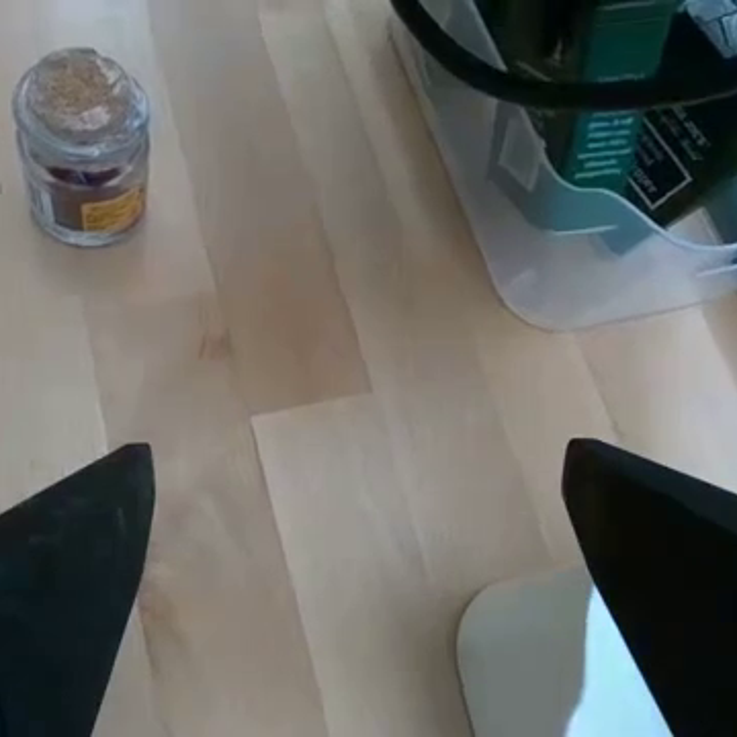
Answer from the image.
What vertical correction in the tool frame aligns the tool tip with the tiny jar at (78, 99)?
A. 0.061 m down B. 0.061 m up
B.
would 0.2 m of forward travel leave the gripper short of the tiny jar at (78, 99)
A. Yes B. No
B.
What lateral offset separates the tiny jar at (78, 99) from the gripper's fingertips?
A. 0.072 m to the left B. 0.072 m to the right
A.
